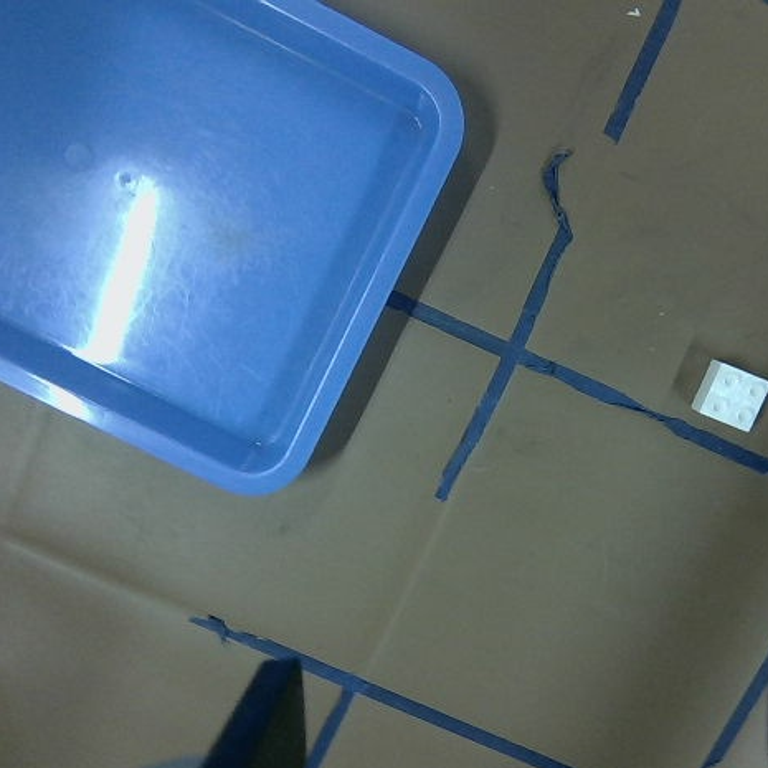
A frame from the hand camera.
Input: Would you agree or disagree that, from the camera's view, the block at pixel x=730, y=395 is not on the gripper's left?
Output: agree
Input: Suppose the block at pixel x=730, y=395 were carried across to the other side of the gripper. Would the gripper then be to the right of it, as the camera sees it?
Output: yes
